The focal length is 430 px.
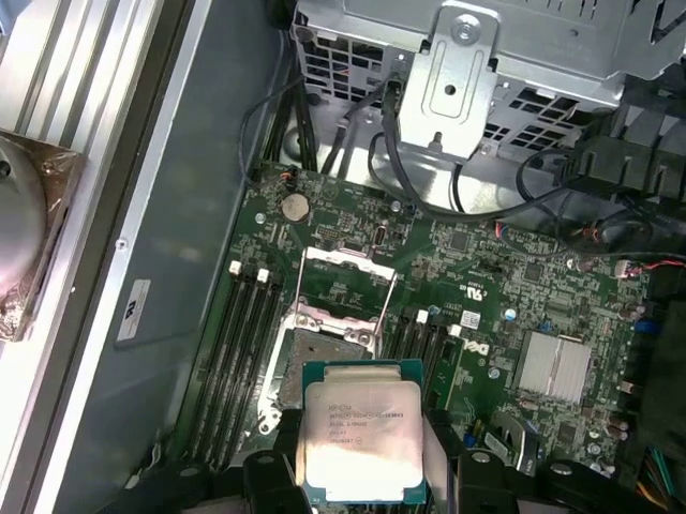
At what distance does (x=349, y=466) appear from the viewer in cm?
15.3

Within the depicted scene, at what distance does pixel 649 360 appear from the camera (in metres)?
0.293

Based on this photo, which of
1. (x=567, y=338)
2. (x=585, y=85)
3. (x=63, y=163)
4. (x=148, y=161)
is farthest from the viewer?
(x=63, y=163)

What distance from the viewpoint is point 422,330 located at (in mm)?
301

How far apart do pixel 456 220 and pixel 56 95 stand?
341 mm

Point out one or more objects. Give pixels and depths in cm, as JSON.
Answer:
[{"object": "cpu", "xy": [358, 435], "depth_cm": 15.3}]

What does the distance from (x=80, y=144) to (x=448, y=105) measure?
0.970 feet

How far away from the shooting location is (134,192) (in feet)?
0.550

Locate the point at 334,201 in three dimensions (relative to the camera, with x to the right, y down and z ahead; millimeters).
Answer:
(-4, -45, 317)

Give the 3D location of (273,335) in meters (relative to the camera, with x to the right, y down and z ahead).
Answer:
(-0.048, 0.054, 0.310)

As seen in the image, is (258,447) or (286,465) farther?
(258,447)

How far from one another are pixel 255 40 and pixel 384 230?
5.80 inches

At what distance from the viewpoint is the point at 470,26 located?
0.785 feet

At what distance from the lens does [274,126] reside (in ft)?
1.099

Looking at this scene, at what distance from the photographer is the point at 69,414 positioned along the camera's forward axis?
0.162 metres

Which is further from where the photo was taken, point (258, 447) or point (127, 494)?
point (258, 447)

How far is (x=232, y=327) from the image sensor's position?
311 millimetres

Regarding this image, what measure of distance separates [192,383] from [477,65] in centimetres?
28.1
